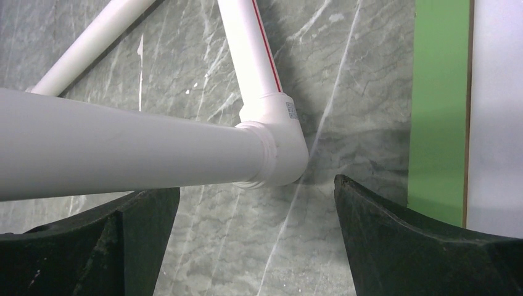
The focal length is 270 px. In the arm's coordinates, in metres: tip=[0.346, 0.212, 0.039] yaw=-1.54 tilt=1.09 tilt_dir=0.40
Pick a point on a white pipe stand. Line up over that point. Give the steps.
White pipe stand: at (271, 148)
Where the gripper would land: (256, 180)
Error right in the picture ≈ 0.016 m
Error up in the picture ≈ 0.015 m
Picture right, in the arm's axes = (cos(yaw), sin(yaw)) = (cos(-1.54), sin(-1.54)) = (0.031, -1.000)
Picture up, in the arm's axes = (-sin(yaw), cos(yaw)) = (1.000, 0.031)
Move = error right · picture right + error up · picture up = 0.016 · (0.031, -1.000) + 0.015 · (1.000, 0.031) = (0.015, -0.016) m
Goal = tip + move = (0.346, 0.212) + (0.015, -0.016) = (0.361, 0.196) m
Distance to move = √(0.015² + (-0.016)²) = 0.022 m
Lined up before the move (within 0.02 m)? 0.022 ≥ 0.02, so no
